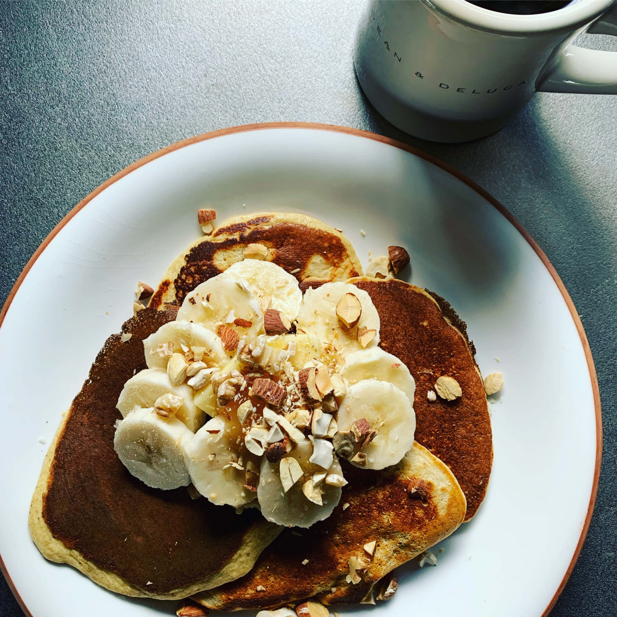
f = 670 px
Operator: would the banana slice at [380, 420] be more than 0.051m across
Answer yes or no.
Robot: no
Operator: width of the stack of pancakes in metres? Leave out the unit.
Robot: 0.202
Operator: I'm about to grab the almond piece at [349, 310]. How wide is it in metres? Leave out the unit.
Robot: 0.010
